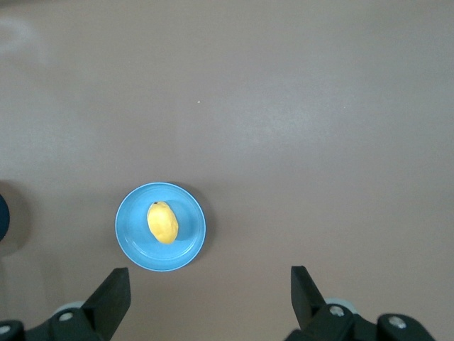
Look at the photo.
> Is it false that the blue plate at x=152, y=255 sits left of the photo's centre?
no
> Suppose you set the oval yellow potato and the blue plate at x=152, y=255 one over the other. Which one could fully conceal the other beneath it, the blue plate at x=152, y=255 or the oval yellow potato?
the blue plate
> To tow the blue plate at x=152, y=255 further from the centre of the photo, which side of it should the rope be tied to, right or left?
left
> Lit by the same flash from equal distance, which of the blue plate at x=152, y=255 or the oval yellow potato would block less of the light?
the oval yellow potato
